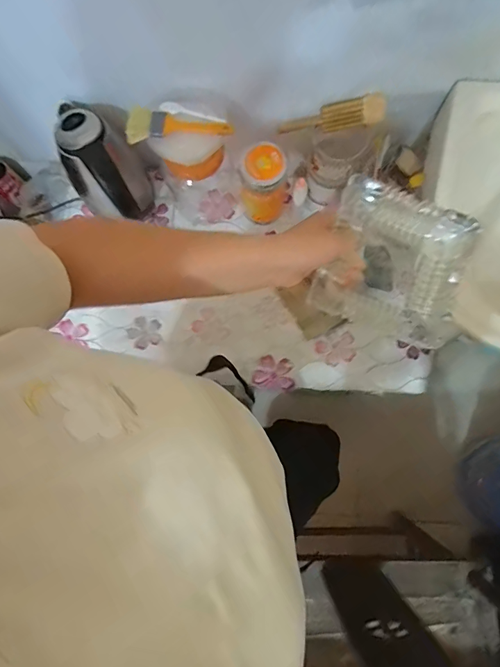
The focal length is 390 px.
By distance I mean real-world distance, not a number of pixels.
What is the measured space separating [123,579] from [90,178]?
2.446ft

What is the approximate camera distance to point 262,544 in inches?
10.18

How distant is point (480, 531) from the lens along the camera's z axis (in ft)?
4.031

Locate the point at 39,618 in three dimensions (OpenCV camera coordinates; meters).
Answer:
(-0.088, 0.119, 0.164)

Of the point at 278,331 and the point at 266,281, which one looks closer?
the point at 266,281

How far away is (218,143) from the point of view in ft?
2.293

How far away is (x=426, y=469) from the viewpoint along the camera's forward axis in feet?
4.495

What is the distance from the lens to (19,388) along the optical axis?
196 mm

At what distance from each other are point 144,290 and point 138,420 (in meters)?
0.170

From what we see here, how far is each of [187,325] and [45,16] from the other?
60.3 cm

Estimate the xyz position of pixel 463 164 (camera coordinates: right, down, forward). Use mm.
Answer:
(332, -263, 610)

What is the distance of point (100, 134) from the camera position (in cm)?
70.9

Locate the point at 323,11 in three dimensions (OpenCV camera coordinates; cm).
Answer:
(10.5, -46.2, 56.3)

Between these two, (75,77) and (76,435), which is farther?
(75,77)

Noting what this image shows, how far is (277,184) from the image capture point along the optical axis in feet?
2.527

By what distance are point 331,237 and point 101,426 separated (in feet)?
0.871

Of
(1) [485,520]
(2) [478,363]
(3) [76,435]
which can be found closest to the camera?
(3) [76,435]

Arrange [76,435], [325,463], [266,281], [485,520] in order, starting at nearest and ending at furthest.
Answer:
[76,435] < [266,281] < [325,463] < [485,520]

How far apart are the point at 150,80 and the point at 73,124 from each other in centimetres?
30.3

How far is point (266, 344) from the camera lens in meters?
0.880

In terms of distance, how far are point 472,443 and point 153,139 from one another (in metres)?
1.319

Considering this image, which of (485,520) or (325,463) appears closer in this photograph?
(325,463)

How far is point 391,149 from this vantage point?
0.804 metres
